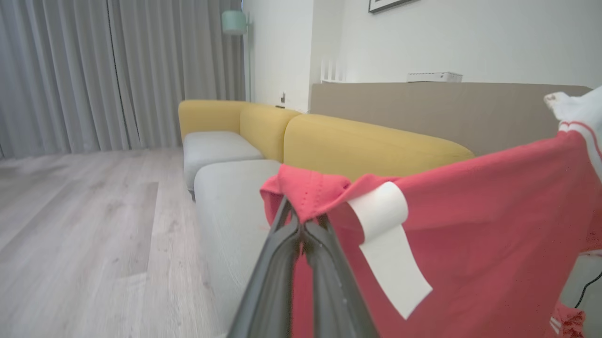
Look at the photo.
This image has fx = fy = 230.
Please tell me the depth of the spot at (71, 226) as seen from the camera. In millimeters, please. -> 1307
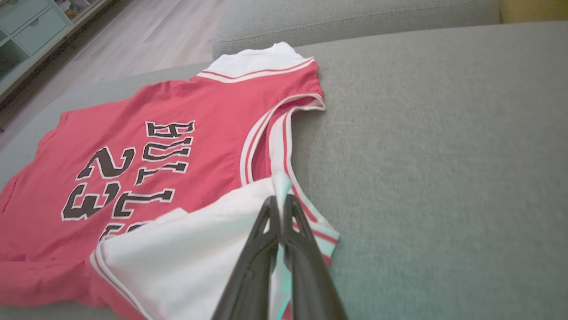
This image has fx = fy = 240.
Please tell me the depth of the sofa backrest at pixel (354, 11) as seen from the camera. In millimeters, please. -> 431
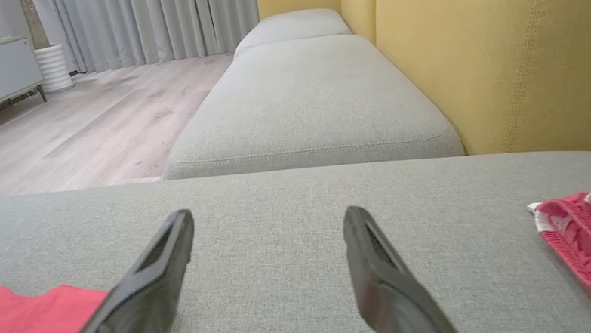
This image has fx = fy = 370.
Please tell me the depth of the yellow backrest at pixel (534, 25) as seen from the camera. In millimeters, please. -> 534
